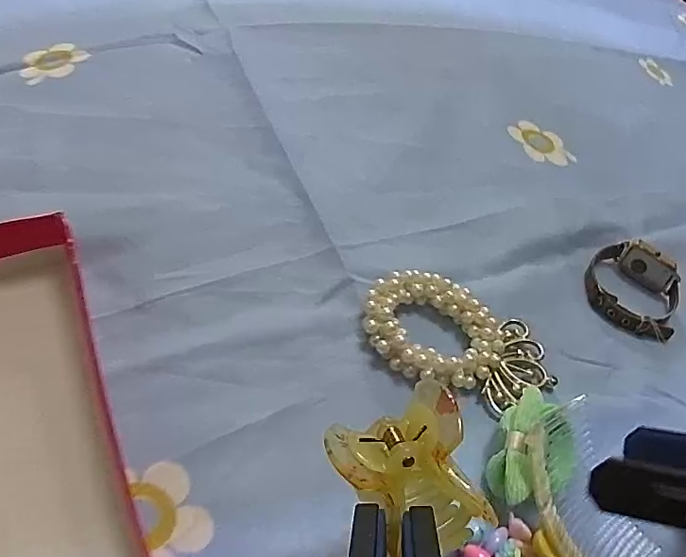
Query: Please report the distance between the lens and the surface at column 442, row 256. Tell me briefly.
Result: From the viewpoint of this photo, the surface at column 442, row 256 is 28.4 centimetres away.
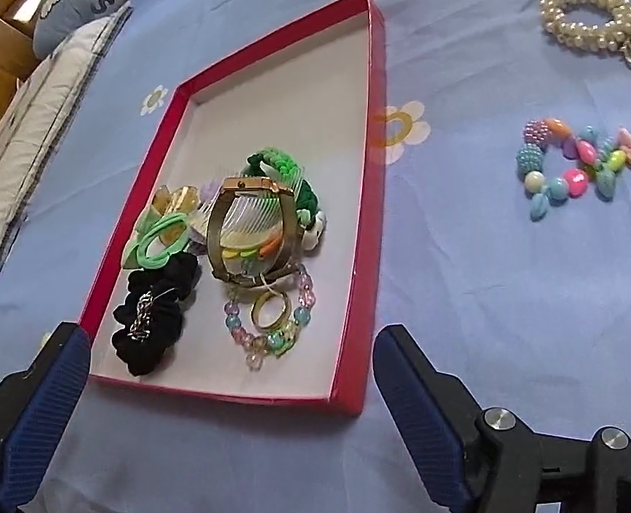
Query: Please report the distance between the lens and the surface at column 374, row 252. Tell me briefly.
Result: From the viewpoint of this photo, the surface at column 374, row 252 is 20.9 centimetres away.
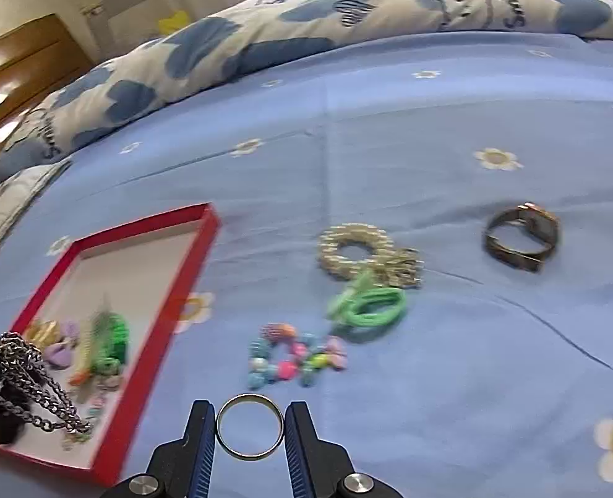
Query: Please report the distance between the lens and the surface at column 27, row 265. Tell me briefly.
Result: From the viewpoint of this photo, the surface at column 27, row 265 is 47.8 centimetres away.
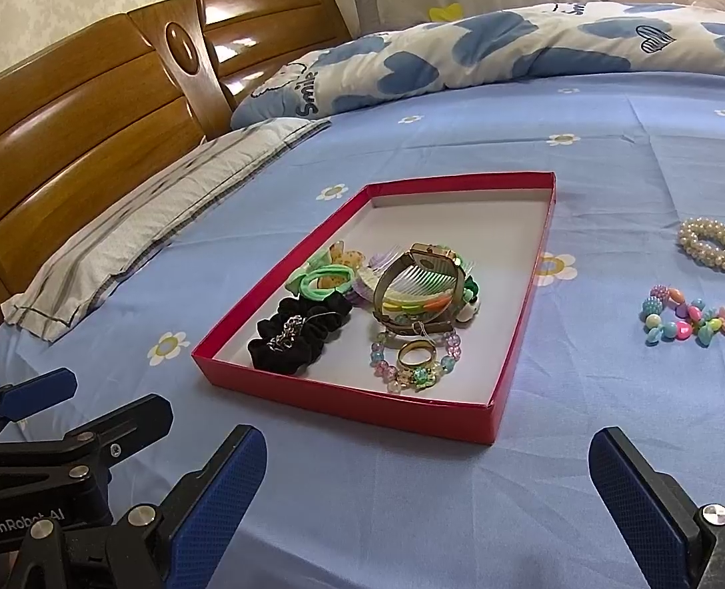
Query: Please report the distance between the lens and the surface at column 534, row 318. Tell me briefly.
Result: From the viewpoint of this photo, the surface at column 534, row 318 is 23.7 centimetres away.
